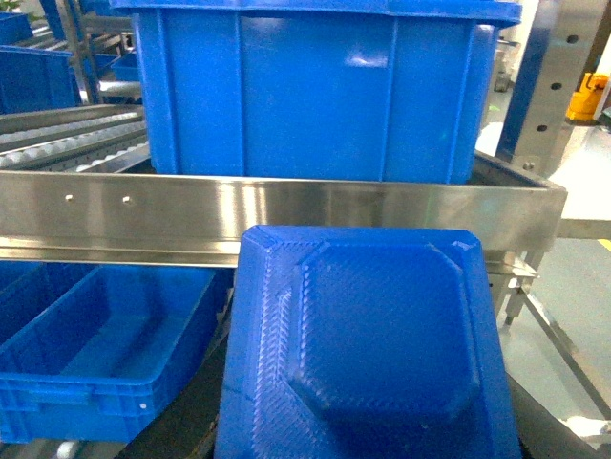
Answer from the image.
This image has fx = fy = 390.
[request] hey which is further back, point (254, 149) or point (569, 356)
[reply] point (569, 356)
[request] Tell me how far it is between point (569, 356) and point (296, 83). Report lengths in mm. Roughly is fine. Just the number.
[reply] 1262
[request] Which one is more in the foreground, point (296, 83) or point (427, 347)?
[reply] point (427, 347)
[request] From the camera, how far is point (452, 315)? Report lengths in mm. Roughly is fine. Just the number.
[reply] 63
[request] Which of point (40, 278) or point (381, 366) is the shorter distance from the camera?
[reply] point (381, 366)
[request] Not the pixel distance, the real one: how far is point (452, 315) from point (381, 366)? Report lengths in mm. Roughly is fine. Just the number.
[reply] 14
